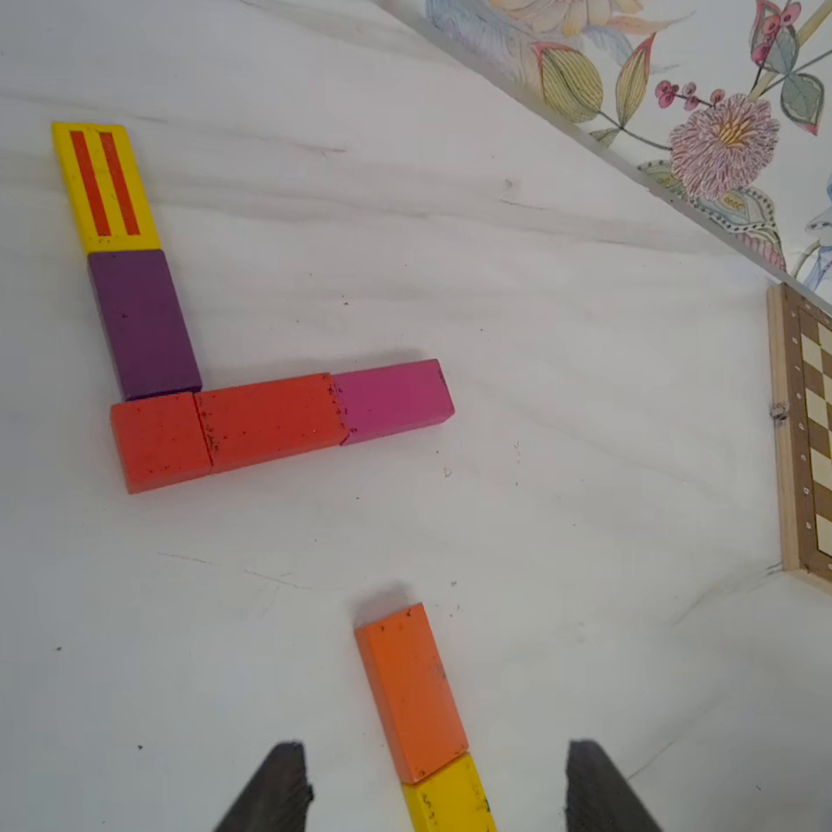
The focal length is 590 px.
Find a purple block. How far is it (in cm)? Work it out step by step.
Location: (142, 314)
Edge pixels: (125, 251), (163, 394)
Span in pixels = √((163 - 125)² + (394 - 251)²) = 148 px
True span ≈ 5.9 cm
Depth = focal length · true span / span in pixels = 590 · 5.9 / 148 = 23.5 cm
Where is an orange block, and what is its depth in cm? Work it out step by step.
Location: (396, 643)
Edge pixels: (377, 706), (447, 683)
Span in pixels = √((447 - 377)² + (706 - 683)²) = 74 px
True span ≈ 3.1 cm
Depth = focal length · true span / span in pixels = 590 · 3.1 / 74 = 24.7 cm
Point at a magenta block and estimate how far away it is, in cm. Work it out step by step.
Location: (390, 397)
Edge pixels: (389, 366), (400, 432)
Span in pixels = √((400 - 389)² + (432 - 366)²) = 67 px
True span ≈ 3.0 cm
Depth = focal length · true span / span in pixels = 590 · 3.0 / 67 = 26.4 cm
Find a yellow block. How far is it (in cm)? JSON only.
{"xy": [449, 806], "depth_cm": 23.3}
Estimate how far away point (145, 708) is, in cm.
20.8
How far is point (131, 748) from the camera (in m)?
0.202
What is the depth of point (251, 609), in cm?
23.4
